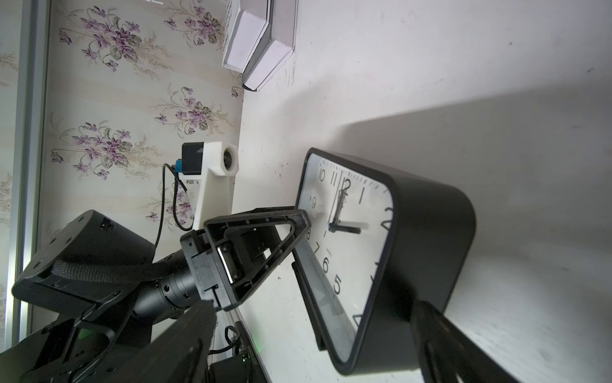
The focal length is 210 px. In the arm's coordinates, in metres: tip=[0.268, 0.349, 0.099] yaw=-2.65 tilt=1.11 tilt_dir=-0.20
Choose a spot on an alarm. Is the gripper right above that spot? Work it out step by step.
Alarm: at (381, 253)
Going straight down, the gripper lands at: (426, 283)
Offset right in the image: about 0.022 m, after correcting for the viewing angle (in raw pixels, the point is left of the landing spot)
Offset up in the image: about 0.024 m
Image right, in the arm's axes = (cos(yaw), sin(yaw)) = (cos(-2.65), sin(-2.65)) = (-0.882, -0.472)
Image up, in the arm's axes = (-sin(yaw), cos(yaw)) = (0.472, -0.882)
Move = offset right * image right + offset up * image up = 0.022 * (-0.882, -0.472) + 0.024 * (0.472, -0.882) = (-0.008, -0.032) m
Goal = tip + move = (0.268, 0.349) + (-0.008, -0.032) = (0.260, 0.317) m
Length of the move = sqrt((-0.008)^2 + (-0.032)^2) = 0.033 m
Lined up (within 0.02 m)? 0.033 >= 0.02, so no
